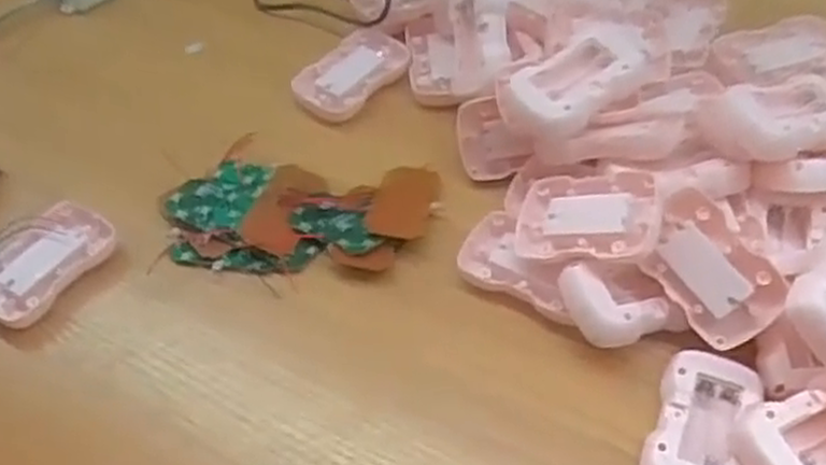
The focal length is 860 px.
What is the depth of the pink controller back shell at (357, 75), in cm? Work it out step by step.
Edges: (307, 110), (393, 37)
Physical size ≈ 8.7 cm
Size in pixels = √((393 − 307)² + (110 − 37)²) = 113 px
Depth = focal length × physical size ÷ size in pixels = 860 × 8.7 ÷ 113 = 66.2 cm
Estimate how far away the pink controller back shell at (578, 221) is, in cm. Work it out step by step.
Edges: (517, 217), (661, 215)
Physical size ≈ 8.7 cm
Size in pixels = √((661 − 517)² + (217 − 215)²) = 144 px
Depth = focal length × physical size ÷ size in pixels = 860 × 8.7 ÷ 144 = 52.0 cm
